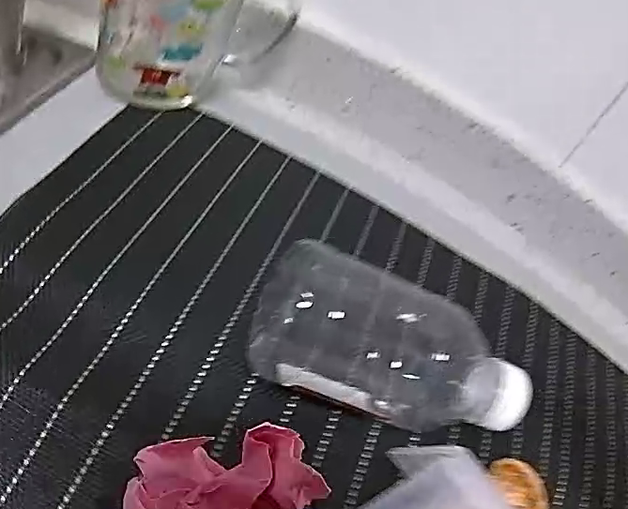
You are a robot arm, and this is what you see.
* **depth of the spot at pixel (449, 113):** 37 cm.
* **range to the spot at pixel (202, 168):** 32 cm.
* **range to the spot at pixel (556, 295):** 39 cm.
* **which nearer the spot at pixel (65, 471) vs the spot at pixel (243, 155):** The spot at pixel (65, 471).
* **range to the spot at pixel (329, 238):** 32 cm.
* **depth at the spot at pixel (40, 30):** 36 cm.
